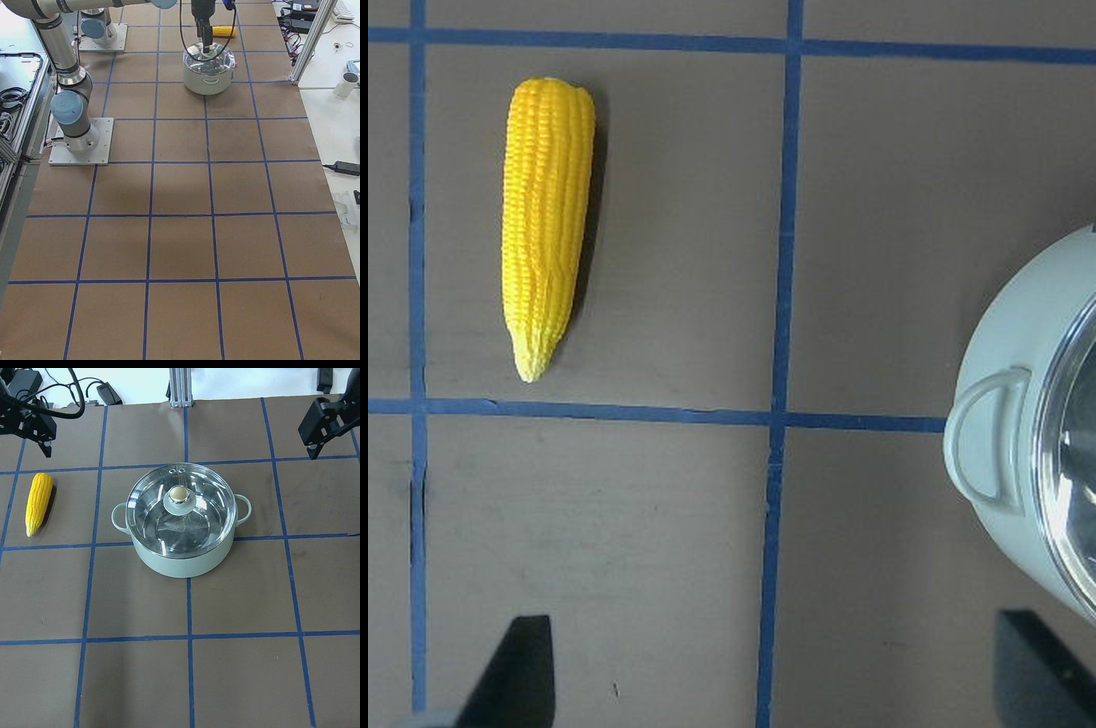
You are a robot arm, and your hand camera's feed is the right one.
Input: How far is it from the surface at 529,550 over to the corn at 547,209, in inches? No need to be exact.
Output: I get 9 inches.
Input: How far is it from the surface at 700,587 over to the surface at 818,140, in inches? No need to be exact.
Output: I get 12 inches.
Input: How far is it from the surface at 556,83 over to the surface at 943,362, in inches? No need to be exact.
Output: I get 12 inches.
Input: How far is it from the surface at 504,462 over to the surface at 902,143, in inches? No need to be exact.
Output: I get 13 inches.
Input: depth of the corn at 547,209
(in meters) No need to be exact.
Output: The corn at 547,209 sits about 0.42 meters away.
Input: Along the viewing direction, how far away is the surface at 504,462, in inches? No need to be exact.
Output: The camera is 19 inches from the surface at 504,462.
